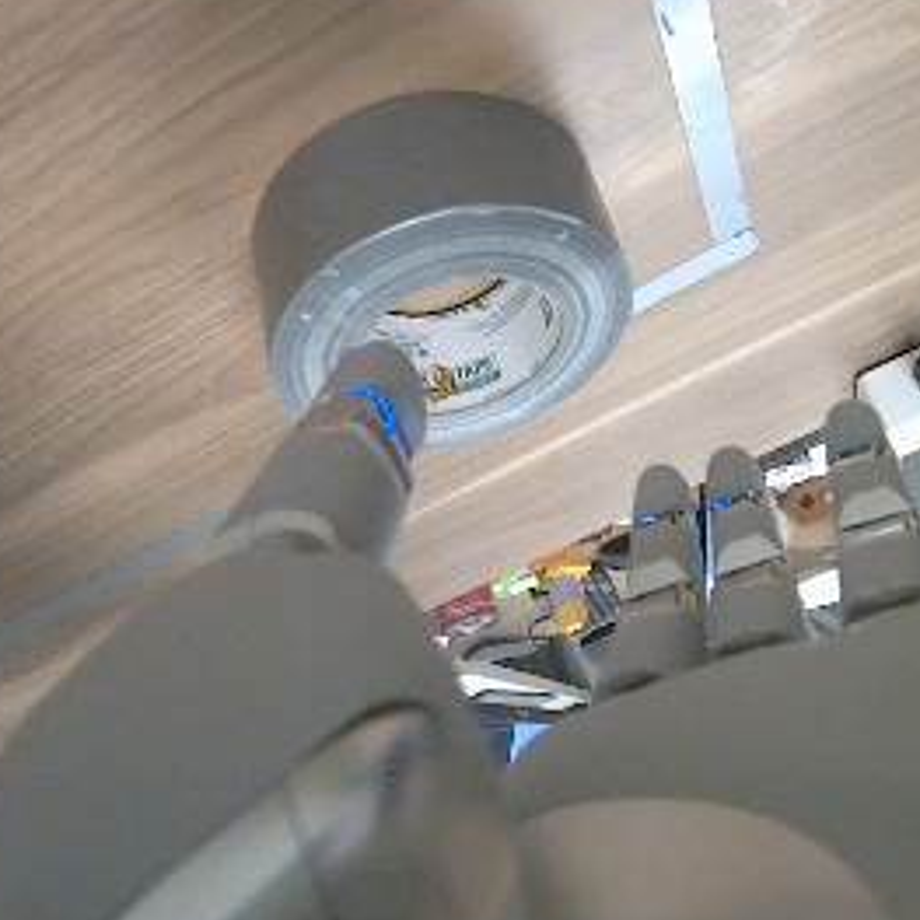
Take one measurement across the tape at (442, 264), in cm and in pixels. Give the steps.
True size ≈ 12.2 cm
Edges: (261, 294), (617, 243)
Size in pixels = √((617 − 261)² + (294 − 243)²) = 360 px
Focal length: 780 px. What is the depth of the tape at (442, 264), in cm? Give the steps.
Distance = focal length × true size / size in pixels = 780 × 12.2 / 360 = 26.4 cm
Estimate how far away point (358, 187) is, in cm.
24.5
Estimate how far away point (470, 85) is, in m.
0.263
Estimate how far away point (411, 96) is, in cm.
25.8
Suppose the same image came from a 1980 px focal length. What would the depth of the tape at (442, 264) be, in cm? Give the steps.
Distance = focal length × true size / size in pixels = 1980 × 12.2 / 360 = 67.1 cm
